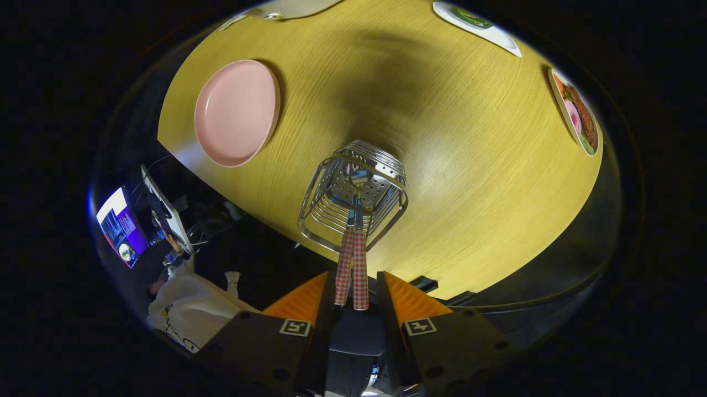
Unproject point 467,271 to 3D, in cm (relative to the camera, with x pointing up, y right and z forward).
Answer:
(-15.6, 22.6, 30.1)

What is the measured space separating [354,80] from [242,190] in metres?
0.285

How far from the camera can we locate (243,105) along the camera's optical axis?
18.5 cm

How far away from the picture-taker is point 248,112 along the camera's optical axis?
0.193 m

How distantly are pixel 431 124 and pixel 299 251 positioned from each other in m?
0.366

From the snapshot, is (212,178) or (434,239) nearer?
(434,239)

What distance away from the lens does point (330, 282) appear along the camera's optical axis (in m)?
0.116

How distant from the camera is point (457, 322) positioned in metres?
0.056

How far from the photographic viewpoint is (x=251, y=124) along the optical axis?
203 mm

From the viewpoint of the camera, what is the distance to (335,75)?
157 mm

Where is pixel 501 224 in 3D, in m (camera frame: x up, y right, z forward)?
(-0.036, 0.236, 0.227)

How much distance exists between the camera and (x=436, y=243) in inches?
10.68

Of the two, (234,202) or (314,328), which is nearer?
(314,328)

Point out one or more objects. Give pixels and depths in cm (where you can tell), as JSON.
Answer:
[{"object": "yellow table", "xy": [470, 165], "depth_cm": 19.1}, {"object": "wire cutlery holder", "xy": [353, 192]}, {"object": "bare pink plate", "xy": [237, 112], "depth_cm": 19.3}]

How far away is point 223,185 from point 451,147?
0.405 metres

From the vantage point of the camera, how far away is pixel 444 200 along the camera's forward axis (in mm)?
225

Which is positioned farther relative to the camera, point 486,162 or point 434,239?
point 434,239

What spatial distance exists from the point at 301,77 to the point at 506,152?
283 mm
